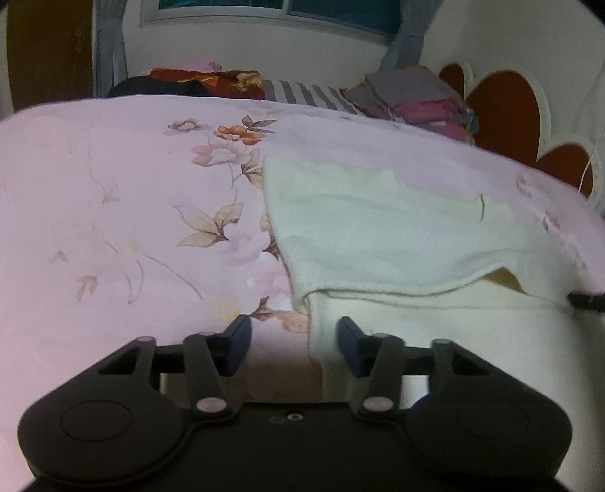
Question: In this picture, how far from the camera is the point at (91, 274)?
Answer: I'd estimate 12.8 cm.

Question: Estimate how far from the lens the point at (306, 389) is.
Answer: About 11.9 cm.

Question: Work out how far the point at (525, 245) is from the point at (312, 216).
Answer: Roughly 25.4 cm.

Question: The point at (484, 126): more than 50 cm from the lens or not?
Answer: Yep.

